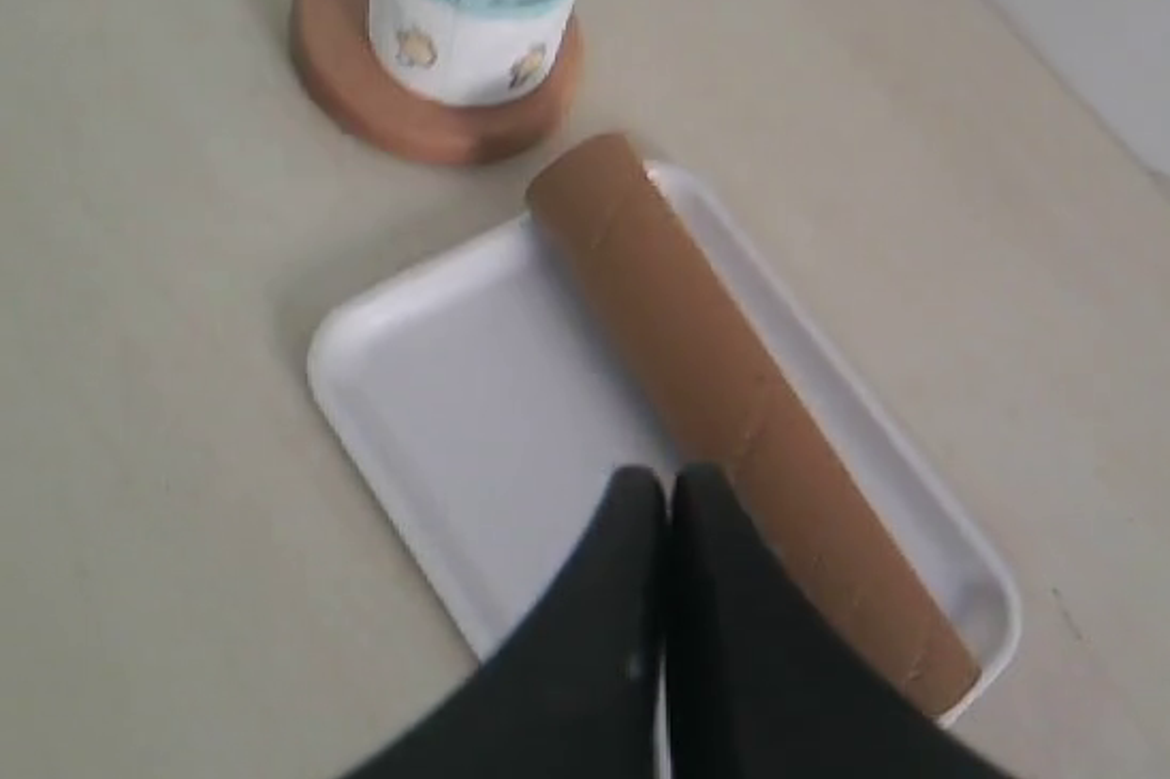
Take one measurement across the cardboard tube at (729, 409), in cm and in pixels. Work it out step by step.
True span ~ 24.5 cm
Endpoints: (562, 159), (933, 714)
Apparent span = sqrt((933 - 562)**2 + (714 - 159)**2) = 668 px
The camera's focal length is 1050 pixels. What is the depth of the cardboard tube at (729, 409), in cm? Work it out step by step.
Distance = focal length * true span / apparent span = 1050 * 24.5 / 668 = 38.5 cm
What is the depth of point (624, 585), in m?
0.09
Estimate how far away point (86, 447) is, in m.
0.37
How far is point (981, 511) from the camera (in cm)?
46.4
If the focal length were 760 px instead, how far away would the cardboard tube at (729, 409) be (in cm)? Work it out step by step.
Distance = focal length * true span / apparent span = 760 * 24.5 / 668 = 27.9 cm
